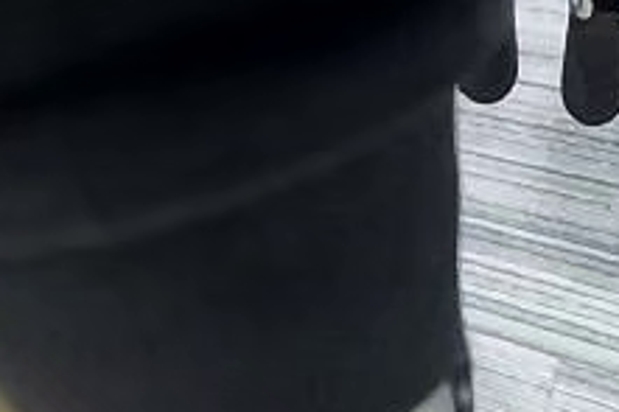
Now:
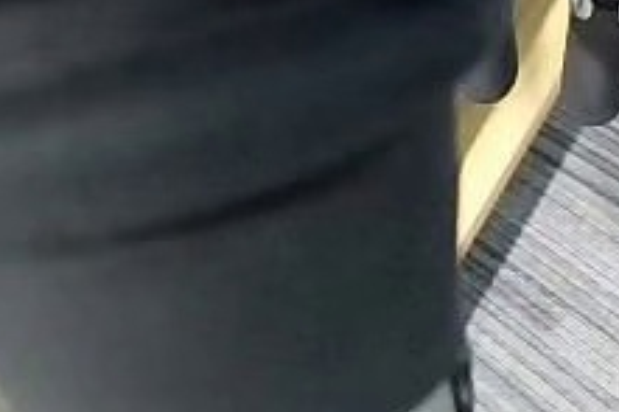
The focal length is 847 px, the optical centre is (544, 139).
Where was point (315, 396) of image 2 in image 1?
on the gripper
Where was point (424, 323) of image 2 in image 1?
on the gripper
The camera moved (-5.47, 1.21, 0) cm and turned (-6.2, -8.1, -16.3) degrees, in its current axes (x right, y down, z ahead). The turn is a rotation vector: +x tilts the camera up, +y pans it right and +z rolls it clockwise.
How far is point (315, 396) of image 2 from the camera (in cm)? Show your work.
Same point in image 1: it moves with the camera, so can't triangulate
Estimated depth ~ 6.1 cm
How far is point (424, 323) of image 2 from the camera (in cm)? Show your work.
Same point in image 1: it moves with the camera, so can't triangulate
Estimated depth ~ 6.7 cm
